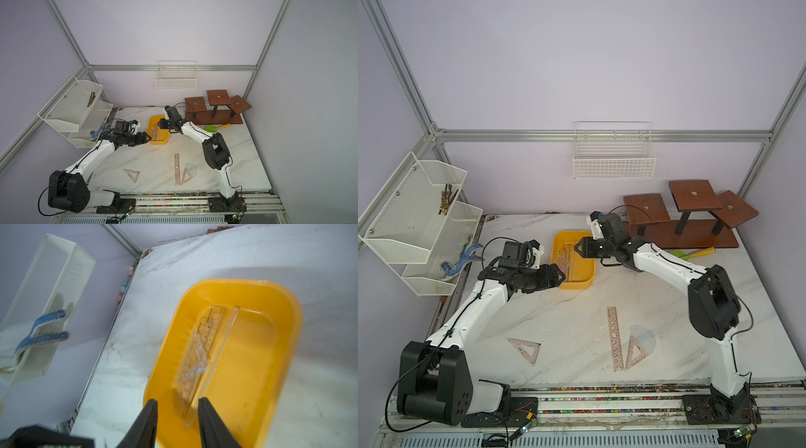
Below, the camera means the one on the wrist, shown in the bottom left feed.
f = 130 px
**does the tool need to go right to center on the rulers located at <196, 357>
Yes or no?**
Yes.

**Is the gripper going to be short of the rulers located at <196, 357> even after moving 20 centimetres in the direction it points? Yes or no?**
No.

